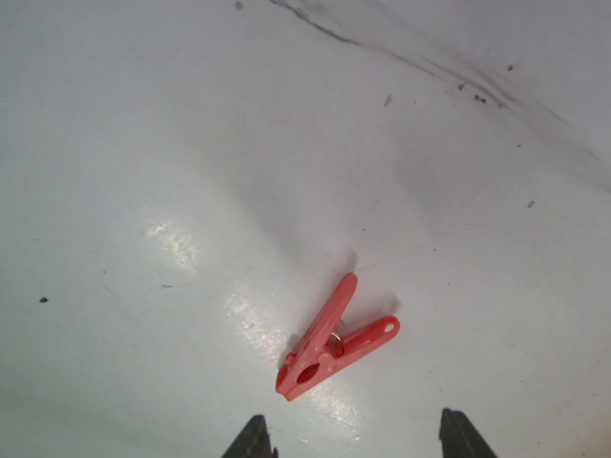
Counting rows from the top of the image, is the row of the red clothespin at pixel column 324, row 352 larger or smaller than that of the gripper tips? Smaller.
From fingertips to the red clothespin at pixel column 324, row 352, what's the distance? Around 5 cm.
